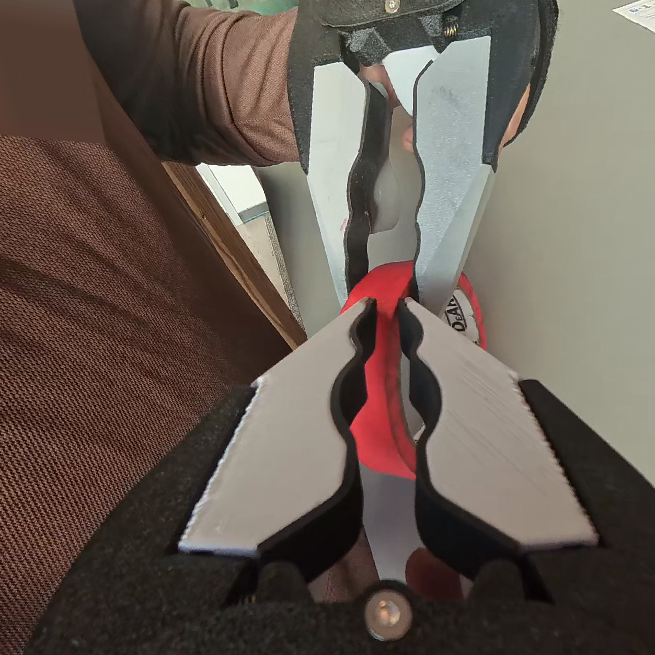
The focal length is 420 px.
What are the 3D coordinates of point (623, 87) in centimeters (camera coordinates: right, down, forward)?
(25.9, -20.7, 33.7)

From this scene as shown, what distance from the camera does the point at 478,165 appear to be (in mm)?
137

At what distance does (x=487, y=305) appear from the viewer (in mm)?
251

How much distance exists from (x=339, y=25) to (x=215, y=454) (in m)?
0.157

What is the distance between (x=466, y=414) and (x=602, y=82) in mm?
419

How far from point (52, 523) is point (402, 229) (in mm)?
263

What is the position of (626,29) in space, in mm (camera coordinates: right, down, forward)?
(302, -298, 392)

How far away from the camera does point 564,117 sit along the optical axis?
339 millimetres

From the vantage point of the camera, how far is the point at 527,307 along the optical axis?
0.790 ft

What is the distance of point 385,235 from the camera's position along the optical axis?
323 mm

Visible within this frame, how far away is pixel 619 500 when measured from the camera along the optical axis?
6.2cm

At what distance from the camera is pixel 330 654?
0.154 ft

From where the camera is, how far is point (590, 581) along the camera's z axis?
5.2cm

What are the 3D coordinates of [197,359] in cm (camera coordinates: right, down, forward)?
(-5.9, 1.7, 21.7)

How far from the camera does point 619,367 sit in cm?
19.9
